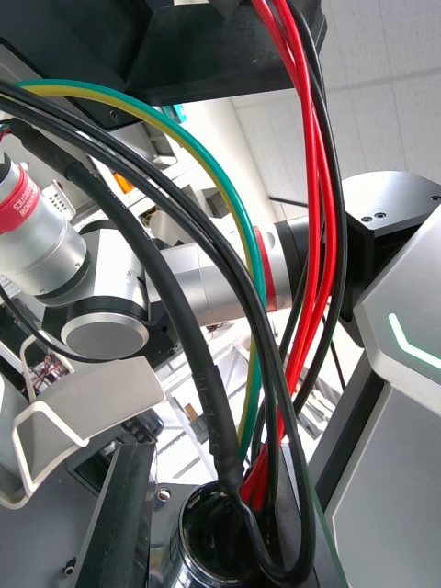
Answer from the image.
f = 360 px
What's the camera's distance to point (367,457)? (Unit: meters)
0.177 m, roughly.
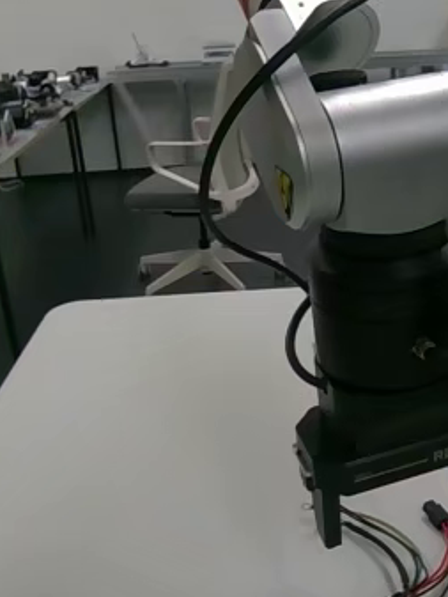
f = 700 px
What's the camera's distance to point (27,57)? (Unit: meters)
4.644 m, roughly.
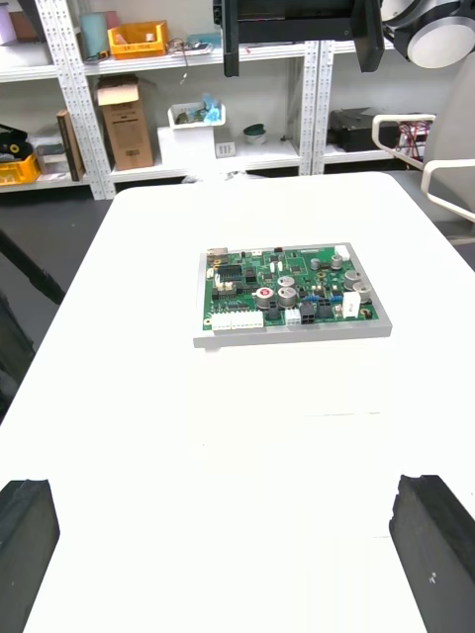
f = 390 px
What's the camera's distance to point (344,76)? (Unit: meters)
2.498 m, roughly.
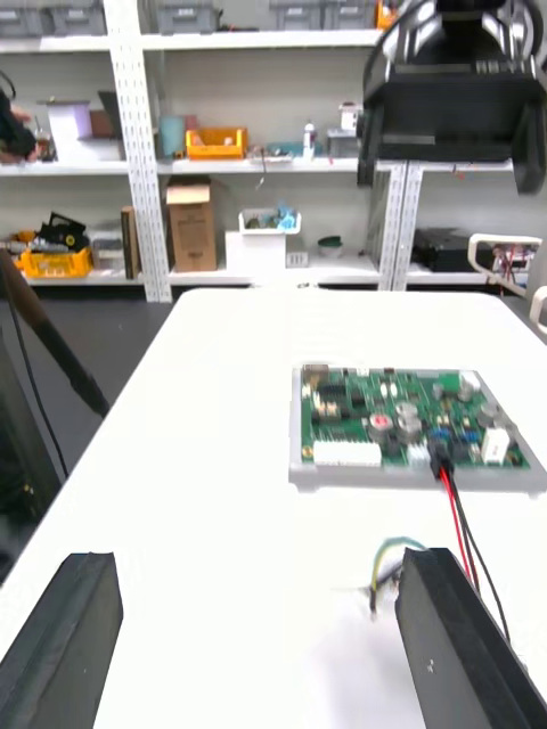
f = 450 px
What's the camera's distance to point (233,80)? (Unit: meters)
2.338 m, roughly.
